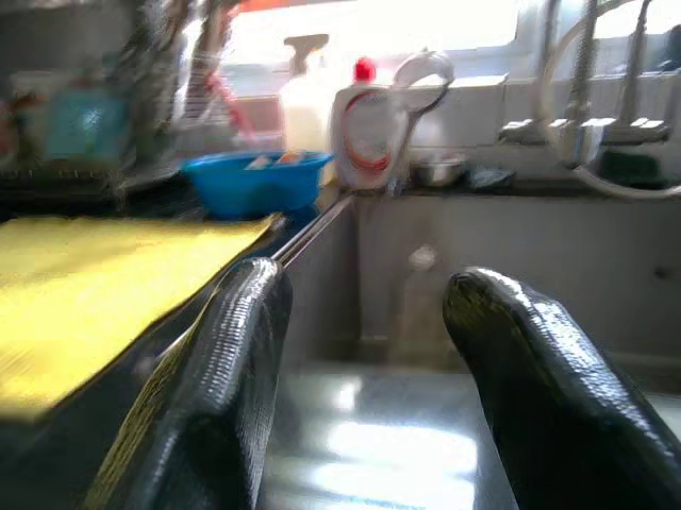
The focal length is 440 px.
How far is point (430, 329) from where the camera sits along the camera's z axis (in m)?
0.579

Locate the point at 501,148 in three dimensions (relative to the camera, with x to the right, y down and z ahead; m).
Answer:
(0.212, -0.141, 0.576)

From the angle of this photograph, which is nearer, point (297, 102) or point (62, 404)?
point (62, 404)

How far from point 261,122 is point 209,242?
13.24 inches

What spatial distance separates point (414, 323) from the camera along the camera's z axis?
57.4 cm

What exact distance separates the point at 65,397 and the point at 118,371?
2.2 cm

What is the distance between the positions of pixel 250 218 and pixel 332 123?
208 mm

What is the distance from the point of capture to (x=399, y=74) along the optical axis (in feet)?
1.926

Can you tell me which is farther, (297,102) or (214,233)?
(297,102)

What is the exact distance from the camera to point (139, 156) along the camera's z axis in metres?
0.559

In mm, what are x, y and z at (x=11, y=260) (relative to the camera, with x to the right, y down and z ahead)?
(-270, 7, 347)

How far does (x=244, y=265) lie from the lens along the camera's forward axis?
93 mm

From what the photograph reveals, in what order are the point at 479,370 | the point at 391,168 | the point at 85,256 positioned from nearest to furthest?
1. the point at 479,370
2. the point at 85,256
3. the point at 391,168

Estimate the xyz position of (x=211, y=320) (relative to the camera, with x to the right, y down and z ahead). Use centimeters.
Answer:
(-2.1, 1.1, 6.8)

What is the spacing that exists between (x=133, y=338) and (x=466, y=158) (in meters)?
0.508

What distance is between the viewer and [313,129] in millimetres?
607

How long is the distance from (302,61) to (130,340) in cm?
50.4

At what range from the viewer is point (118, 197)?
54.0 cm

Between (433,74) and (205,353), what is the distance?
59.6cm

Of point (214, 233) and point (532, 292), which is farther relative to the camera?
point (214, 233)

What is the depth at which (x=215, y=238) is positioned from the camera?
382 mm

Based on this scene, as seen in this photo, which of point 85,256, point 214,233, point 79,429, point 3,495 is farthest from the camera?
point 214,233

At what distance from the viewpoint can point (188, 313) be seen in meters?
0.241
